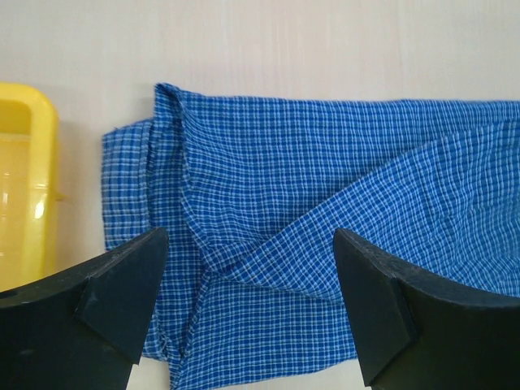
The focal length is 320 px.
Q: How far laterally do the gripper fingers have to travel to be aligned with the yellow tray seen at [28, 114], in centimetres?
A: 14.1 centimetres left.
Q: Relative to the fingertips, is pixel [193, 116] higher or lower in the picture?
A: Higher.
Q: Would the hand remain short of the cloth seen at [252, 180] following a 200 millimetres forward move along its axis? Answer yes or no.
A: No.
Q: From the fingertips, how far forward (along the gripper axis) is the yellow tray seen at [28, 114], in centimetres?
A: 8.5 centimetres.
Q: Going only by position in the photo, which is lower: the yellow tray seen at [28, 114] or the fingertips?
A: The fingertips.
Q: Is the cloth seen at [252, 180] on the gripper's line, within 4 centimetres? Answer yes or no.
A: No.
